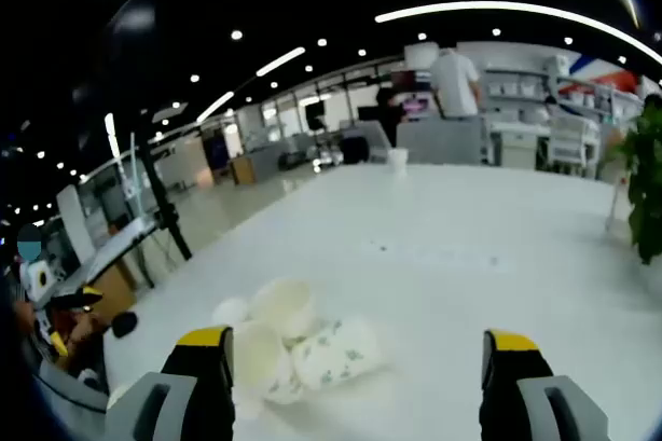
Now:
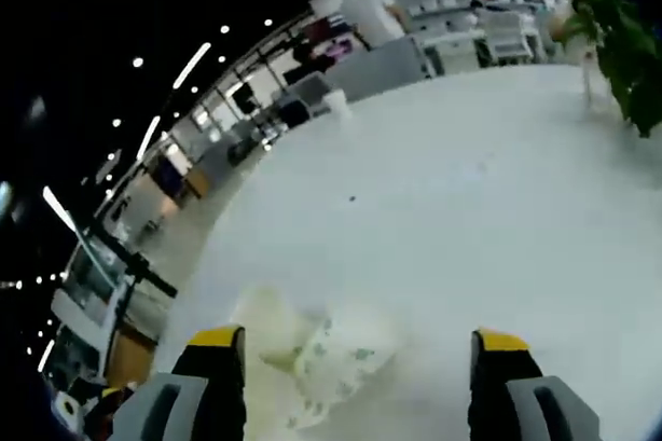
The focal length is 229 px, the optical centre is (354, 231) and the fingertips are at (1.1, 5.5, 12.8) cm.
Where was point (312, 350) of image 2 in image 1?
[316, 340]
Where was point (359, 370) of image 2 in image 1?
[346, 367]
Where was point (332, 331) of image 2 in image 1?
[339, 331]
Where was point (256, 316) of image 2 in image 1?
[277, 299]
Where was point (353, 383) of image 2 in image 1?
[336, 376]
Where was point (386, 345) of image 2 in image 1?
[375, 356]
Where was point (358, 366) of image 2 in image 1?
[347, 364]
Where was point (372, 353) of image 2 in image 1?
[361, 358]
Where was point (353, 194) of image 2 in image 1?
[379, 243]
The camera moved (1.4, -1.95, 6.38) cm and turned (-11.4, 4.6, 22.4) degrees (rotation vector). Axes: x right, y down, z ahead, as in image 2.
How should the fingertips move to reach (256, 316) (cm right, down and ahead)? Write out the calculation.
Match in image 1: (277, 299)
Lens distortion: too large to triangulate
Depth ≈ 17.0 cm
Right of the camera ≈ -8.3 cm
Down from the camera ≈ 7.2 cm
From the fingertips = (right, down, depth) - fingertips = (-8.3, 7.2, 17.0) - (1.1, 5.5, 12.8) = (-9.4, 1.7, 4.2) cm
Between the fingers? no
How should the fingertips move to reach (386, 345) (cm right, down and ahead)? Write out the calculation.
Match in image 1: (375, 356)
Lens distortion: large, but it has little effect on this depth
Without the rotation = (375, 356) rotated by (11.4, -4.6, -22.4) degrees = (390, 290)
Disparity in y = 290 - 345 = -55 px
Pixels from centre = 290 - 231 = 59 px
Depth = (focal length · move down - pixels from centre · move ahead) / disparity = (229 · (-1.95) - 59 · 6.38) / (-55) = (-446.55 - 376.42) / (-55) = -822.97 / (-55) = 15.0 cm
Right of the camera ≈ 2.3 cm
Down from the camera ≈ 8.3 cm
From the fingertips = (right, down, depth) - fingertips = (2.3, 8.3, 15.0) - (1.1, 5.5, 12.8) = (1.2, 2.8, 2.2) cm
Between the fingers? no
